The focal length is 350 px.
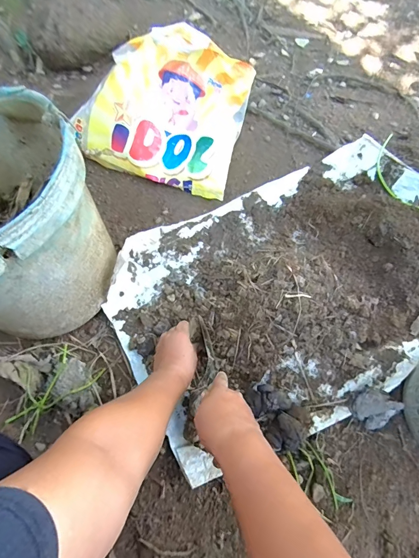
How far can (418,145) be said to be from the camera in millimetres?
900

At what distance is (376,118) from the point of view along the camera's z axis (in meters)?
0.97

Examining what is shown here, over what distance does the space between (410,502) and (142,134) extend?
85.1 centimetres

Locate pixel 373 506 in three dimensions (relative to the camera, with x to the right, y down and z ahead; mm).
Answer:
(262, 363, 555)

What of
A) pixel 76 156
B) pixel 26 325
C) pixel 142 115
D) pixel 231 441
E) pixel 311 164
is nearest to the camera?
pixel 231 441

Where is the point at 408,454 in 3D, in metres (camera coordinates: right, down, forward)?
(0.336, 0.298, 0.587)

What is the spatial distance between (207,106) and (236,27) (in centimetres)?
55.9

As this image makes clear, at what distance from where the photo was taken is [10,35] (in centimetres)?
99.3

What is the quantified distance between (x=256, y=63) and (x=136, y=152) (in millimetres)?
577

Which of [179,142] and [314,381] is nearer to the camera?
[314,381]

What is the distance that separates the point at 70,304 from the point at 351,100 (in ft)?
3.13

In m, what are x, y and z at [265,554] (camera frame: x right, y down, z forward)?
(0.044, 0.215, 0.272)

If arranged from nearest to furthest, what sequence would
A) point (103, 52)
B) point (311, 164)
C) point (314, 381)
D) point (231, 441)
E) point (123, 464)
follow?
1. point (123, 464)
2. point (231, 441)
3. point (314, 381)
4. point (311, 164)
5. point (103, 52)

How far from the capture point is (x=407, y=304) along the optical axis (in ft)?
2.20

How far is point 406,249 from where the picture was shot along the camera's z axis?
0.68m

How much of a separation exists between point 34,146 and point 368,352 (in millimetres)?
689

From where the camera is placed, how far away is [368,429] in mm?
578

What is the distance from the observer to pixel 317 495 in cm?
55.3

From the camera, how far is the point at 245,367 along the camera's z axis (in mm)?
621

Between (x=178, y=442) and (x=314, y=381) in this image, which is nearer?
(x=178, y=442)

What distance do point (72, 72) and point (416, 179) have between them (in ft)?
3.06

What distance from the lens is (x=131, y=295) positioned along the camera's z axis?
685mm

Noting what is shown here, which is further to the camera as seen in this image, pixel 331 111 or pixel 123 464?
pixel 331 111
